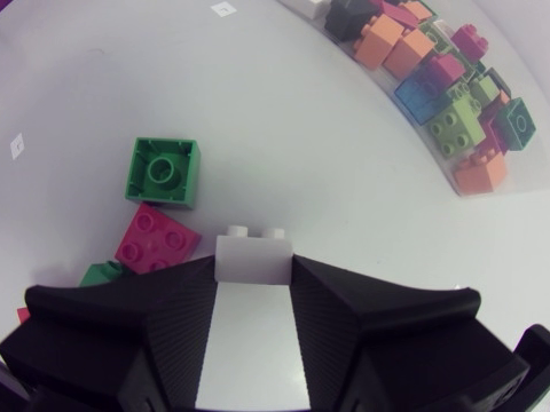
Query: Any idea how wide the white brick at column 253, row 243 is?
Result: Roughly 0.7 inches
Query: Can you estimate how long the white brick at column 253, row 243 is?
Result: Roughly 1.2 inches
